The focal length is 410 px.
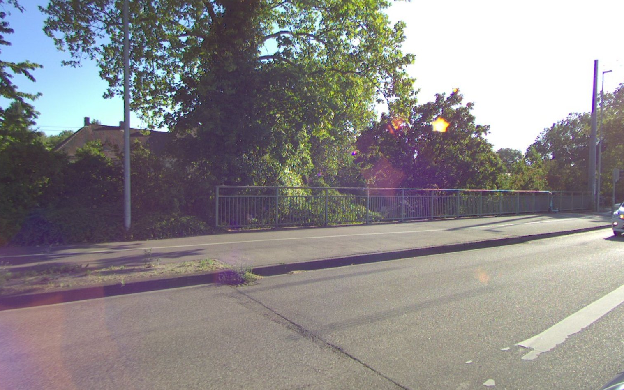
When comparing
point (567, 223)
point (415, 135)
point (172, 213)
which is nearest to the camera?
point (172, 213)

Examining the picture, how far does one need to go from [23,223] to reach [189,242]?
3.71m

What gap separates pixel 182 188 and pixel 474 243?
824cm

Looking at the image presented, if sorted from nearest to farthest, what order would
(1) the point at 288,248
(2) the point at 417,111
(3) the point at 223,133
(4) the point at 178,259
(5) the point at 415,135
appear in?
(4) the point at 178,259 < (1) the point at 288,248 < (3) the point at 223,133 < (5) the point at 415,135 < (2) the point at 417,111

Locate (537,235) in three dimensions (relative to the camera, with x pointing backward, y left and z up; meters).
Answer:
(-13.91, -7.26, -1.25)

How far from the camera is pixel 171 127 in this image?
14517mm

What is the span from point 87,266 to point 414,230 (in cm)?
958

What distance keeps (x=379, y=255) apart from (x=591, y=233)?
9.92 meters

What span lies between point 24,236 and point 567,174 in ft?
112

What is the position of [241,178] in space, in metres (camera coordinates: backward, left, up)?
(-14.57, 2.54, 0.55)

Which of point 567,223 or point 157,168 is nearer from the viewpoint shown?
point 157,168

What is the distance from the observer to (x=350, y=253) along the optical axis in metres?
8.90

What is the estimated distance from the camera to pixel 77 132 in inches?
2002

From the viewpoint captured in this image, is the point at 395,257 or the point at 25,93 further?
the point at 25,93

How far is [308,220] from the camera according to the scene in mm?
13852

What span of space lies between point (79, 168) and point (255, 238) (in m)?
5.51

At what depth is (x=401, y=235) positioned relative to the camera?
39.0ft

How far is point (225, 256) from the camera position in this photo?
812 cm

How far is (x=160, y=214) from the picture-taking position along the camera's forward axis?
424 inches

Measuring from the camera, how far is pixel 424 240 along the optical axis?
1109cm

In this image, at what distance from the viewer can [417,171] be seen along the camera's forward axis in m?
33.0

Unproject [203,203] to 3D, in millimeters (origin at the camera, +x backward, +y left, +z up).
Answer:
(-12786, 3475, -255)

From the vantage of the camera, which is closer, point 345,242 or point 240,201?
point 345,242
